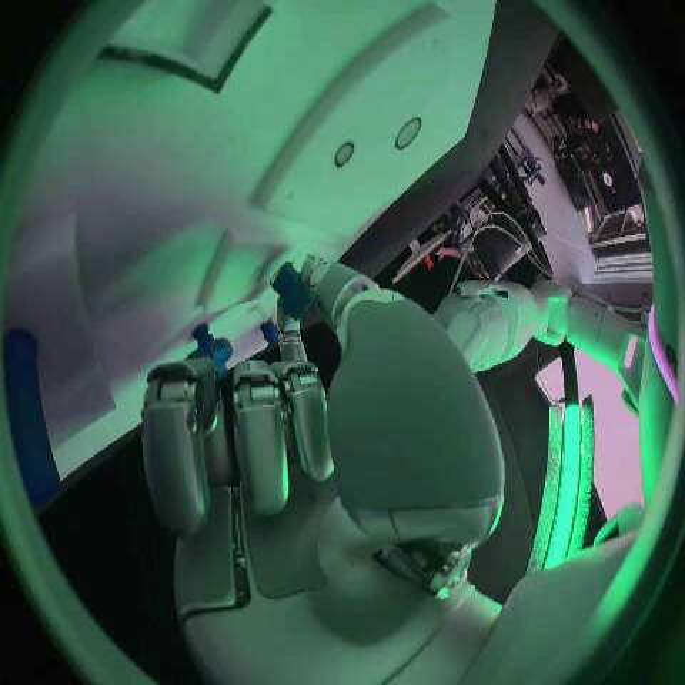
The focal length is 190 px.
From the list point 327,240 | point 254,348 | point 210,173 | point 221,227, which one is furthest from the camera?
point 254,348

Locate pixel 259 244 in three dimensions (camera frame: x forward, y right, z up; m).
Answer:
(0.099, -0.044, 0.045)

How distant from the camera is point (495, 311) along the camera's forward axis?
187mm

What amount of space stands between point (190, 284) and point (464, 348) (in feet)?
0.797

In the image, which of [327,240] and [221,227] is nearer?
[221,227]

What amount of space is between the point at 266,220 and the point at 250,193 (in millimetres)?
20

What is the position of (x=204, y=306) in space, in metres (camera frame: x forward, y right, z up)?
(0.103, -0.083, 0.018)

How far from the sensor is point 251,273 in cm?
11.5

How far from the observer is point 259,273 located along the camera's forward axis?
121 mm

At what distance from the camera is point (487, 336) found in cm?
17.9

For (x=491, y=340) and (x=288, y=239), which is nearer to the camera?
(x=288, y=239)

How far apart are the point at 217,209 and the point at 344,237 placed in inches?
5.13

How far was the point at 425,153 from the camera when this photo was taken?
126mm

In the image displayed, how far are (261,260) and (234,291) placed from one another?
0.083 ft

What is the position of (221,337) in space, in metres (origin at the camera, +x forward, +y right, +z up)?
(0.168, -0.112, 0.004)

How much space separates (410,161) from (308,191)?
101mm

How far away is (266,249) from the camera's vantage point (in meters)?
0.107

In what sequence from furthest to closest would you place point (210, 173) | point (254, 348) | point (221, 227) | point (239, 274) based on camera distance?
point (254, 348), point (239, 274), point (221, 227), point (210, 173)

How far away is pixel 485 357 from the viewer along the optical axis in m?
0.191

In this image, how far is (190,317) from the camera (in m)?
0.107

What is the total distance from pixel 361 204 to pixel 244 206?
0.099 meters

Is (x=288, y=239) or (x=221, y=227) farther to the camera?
(x=288, y=239)

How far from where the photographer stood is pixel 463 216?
3.113 feet
